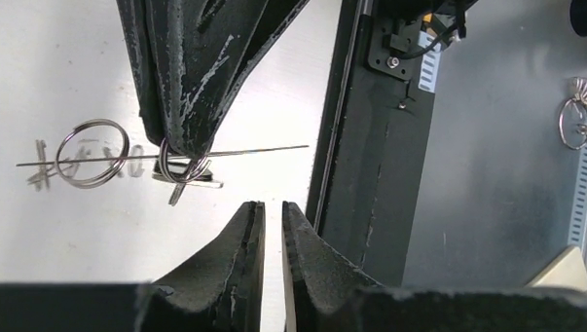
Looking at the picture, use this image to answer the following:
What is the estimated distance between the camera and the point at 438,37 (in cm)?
52.8

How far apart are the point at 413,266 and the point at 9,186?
1.492 feet

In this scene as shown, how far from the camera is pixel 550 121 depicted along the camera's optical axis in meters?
0.665

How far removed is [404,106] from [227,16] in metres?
0.446

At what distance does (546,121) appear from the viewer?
2.167 feet

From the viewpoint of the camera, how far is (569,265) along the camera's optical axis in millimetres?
679

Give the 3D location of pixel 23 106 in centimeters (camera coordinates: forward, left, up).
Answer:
(34.8, 23.0, 5.1)

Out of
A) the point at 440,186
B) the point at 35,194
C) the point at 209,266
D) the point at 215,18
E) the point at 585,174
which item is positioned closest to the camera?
the point at 209,266

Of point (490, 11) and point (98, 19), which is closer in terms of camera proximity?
point (98, 19)

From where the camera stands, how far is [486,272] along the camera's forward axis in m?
0.609

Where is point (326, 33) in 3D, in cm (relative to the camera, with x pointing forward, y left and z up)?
(47.7, -3.7, 15.0)

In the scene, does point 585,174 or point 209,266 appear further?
point 585,174

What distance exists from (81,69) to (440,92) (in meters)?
0.429

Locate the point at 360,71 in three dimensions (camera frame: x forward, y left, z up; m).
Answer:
(0.501, -0.079, 0.112)

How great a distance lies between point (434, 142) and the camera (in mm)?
558

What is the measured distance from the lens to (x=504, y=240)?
62.5 centimetres

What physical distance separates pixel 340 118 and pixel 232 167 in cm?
14.6

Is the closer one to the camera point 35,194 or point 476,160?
point 35,194

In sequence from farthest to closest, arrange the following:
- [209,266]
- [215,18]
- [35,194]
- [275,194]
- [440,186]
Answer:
[440,186] → [275,194] → [35,194] → [215,18] → [209,266]

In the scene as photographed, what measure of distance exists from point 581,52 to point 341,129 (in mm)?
481

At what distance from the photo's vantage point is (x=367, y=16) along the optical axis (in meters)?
0.502

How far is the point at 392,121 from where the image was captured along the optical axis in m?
0.523

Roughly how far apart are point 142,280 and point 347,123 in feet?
0.911
